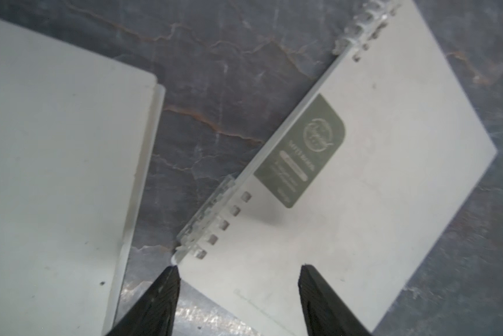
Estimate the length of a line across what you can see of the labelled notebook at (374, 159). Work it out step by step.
Physical span ≈ 22.7 cm
Edge pixels: (243, 321), (450, 68)
Span in the image = √((450 − 243)² + (321 − 68)²) = 327 px
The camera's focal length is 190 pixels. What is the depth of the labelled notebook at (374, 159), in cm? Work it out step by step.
Depth = focal length × physical span / span in the image = 190 × 22.7 / 327 = 13.2 cm
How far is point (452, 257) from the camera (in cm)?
16.6
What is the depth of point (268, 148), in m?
0.12
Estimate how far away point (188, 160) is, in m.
0.12
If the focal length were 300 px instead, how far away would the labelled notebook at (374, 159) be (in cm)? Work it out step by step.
Depth = focal length × physical span / span in the image = 300 × 22.7 / 327 = 20.8 cm
